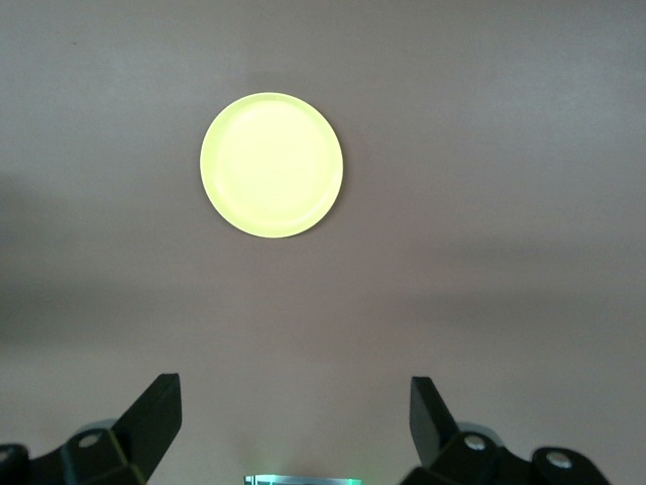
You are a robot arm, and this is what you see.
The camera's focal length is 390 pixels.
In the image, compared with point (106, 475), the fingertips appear higher.
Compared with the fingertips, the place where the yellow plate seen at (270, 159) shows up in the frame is higher.
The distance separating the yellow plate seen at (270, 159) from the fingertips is 39.0cm.
